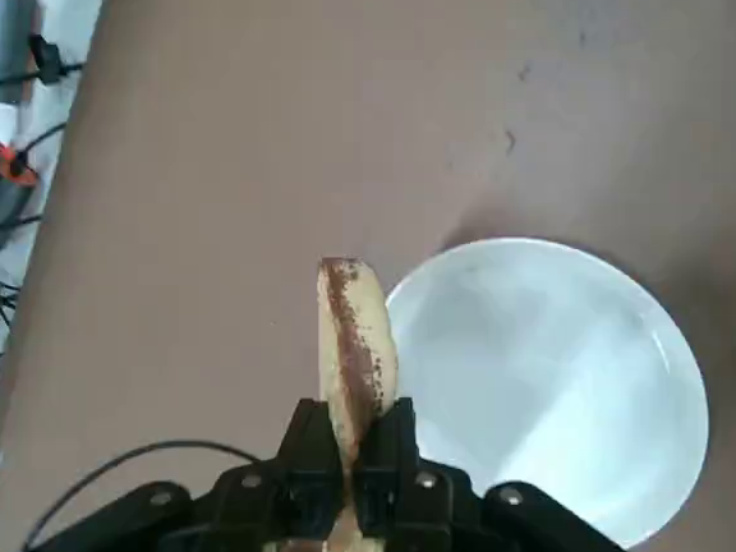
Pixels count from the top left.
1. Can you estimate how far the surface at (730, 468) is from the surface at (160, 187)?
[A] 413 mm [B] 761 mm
A
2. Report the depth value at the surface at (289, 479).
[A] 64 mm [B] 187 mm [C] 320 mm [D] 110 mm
D
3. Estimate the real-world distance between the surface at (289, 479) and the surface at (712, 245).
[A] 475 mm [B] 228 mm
B
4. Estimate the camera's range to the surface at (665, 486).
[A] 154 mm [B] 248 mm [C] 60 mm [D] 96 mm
B
